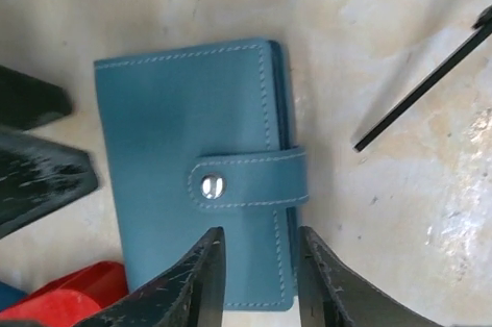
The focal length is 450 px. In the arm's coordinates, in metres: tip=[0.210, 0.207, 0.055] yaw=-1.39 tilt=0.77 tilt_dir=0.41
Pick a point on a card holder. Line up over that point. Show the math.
Card holder: at (206, 159)
Where the gripper would land: (275, 219)
Error right in the picture ≈ -0.026 m
Error up in the picture ≈ 0.022 m
Picture right, in the arm's axes = (cos(yaw), sin(yaw)) = (cos(-1.39), sin(-1.39)) = (0.180, -0.984)
Picture up, in the arm's axes = (-sin(yaw), cos(yaw)) = (0.984, 0.180)
Move = error right × picture right + error up × picture up = -0.026 × (0.180, -0.984) + 0.022 × (0.984, 0.180) = (0.017, 0.030) m
Goal = tip + move = (0.210, 0.207) + (0.017, 0.030) = (0.227, 0.237) m
Distance to move = √(0.017² + 0.030²) = 0.034 m
Lined up already (within 0.02 m)? 0.034 ≥ 0.02, so no
